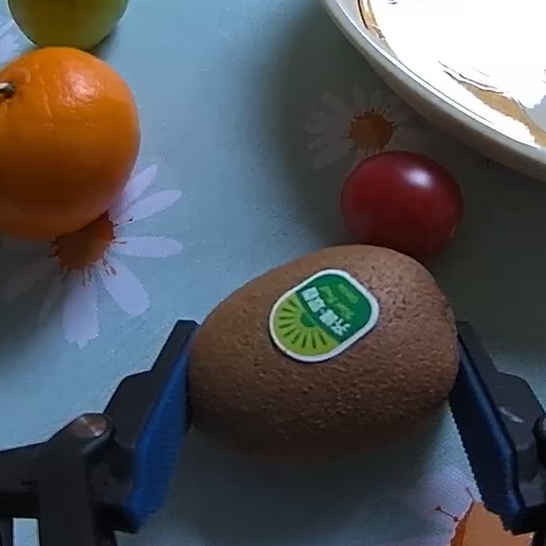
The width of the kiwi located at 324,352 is 5.9 cm.
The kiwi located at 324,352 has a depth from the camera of 9.1 cm.
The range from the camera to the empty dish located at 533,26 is 17.5 cm.
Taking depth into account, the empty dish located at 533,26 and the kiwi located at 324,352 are 16.0 cm apart.
